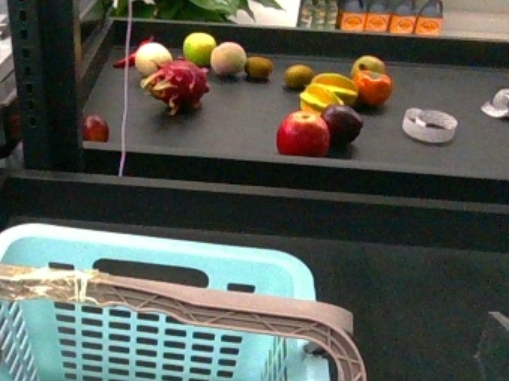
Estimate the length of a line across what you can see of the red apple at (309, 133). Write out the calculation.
Real span ~ 9.6 cm
Edges: (277, 132), (329, 135)
Span in pixels = sqrt((329 - 277)**2 + (135 - 132)**2) = 52 px
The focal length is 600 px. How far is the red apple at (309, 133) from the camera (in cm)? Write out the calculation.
Depth = focal length * real span / span in pixels = 600 * 9.6 / 52 = 110.8 cm
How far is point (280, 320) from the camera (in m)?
0.318
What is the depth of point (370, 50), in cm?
160.1
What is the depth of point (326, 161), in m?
1.000
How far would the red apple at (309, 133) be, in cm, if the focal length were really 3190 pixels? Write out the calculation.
Depth = focal length * real span / span in pixels = 3190 * 9.6 / 52 = 588.9 cm
